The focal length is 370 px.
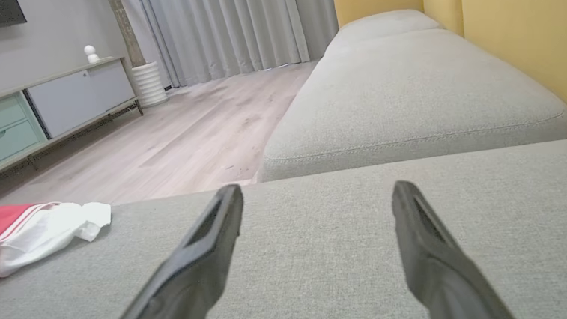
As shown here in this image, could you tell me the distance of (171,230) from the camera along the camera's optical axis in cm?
42.1

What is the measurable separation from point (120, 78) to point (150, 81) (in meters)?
0.41

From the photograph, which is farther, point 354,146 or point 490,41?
point 490,41

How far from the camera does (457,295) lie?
68 mm

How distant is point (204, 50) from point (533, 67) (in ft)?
12.05

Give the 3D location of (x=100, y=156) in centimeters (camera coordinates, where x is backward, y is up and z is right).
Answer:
(-234.8, 1.6, -111.9)

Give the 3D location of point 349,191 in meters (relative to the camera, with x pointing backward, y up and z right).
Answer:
(-0.401, -0.035, 0.072)

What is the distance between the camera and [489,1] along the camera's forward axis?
1043mm

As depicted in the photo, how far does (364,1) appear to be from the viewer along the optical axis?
104.46 inches

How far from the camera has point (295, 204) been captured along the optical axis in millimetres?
404

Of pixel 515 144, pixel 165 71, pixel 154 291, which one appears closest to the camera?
pixel 154 291

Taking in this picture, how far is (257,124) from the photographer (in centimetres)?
211.7

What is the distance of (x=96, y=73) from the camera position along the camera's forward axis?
9.125ft

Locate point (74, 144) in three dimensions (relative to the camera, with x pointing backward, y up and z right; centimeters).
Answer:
(-285.5, 11.4, -155.2)

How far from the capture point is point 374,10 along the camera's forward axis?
8.706ft

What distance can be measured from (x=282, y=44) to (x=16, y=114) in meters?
2.38

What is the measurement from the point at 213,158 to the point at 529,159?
1545 millimetres

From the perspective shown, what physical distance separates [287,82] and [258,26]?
109.0cm

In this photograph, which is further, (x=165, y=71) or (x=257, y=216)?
(x=165, y=71)

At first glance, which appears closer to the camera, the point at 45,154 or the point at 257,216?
the point at 257,216

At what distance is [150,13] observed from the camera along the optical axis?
3.99 m

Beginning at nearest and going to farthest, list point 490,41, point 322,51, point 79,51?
point 490,41 < point 79,51 < point 322,51

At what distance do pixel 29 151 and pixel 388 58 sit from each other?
83.84 inches
